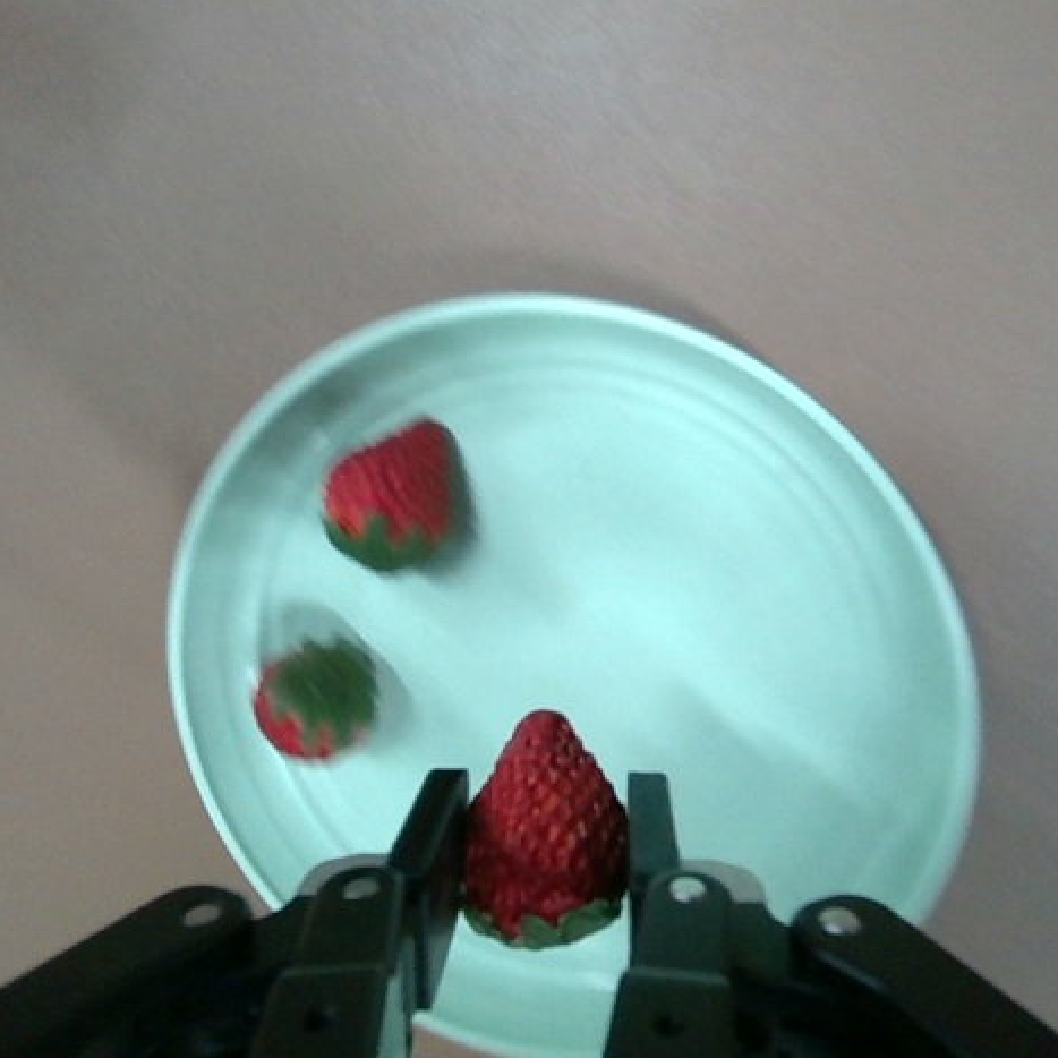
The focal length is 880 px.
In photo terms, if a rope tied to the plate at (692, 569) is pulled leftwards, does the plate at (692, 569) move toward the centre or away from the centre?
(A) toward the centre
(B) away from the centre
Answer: (A)
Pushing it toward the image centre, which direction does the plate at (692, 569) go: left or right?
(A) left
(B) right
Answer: (A)
